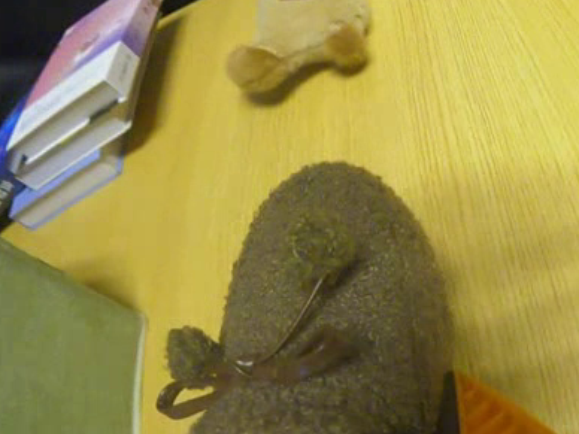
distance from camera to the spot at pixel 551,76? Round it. About 28cm.
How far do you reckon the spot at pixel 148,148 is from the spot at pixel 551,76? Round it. About 38cm.
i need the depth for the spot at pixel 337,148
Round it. About 34cm.
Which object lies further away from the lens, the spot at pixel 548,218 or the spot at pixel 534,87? The spot at pixel 534,87.
